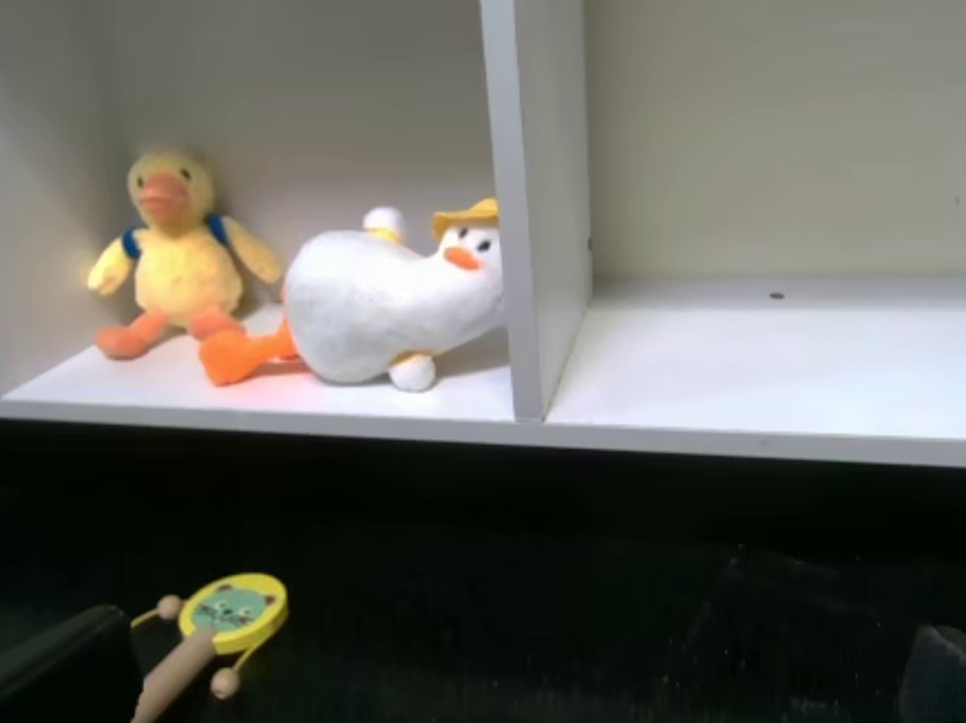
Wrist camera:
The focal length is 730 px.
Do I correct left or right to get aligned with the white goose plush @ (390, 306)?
Left
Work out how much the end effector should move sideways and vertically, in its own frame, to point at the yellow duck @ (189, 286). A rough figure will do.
189 mm to the left and 74 mm down
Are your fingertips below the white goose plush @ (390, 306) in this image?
Yes
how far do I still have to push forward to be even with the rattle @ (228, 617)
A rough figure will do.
174 mm
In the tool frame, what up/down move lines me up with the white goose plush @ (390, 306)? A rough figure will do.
48 mm down
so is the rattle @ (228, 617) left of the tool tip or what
Yes
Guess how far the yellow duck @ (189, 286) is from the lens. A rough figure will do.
449 mm
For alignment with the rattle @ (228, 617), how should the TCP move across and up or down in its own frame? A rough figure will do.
122 mm to the left and 174 mm down
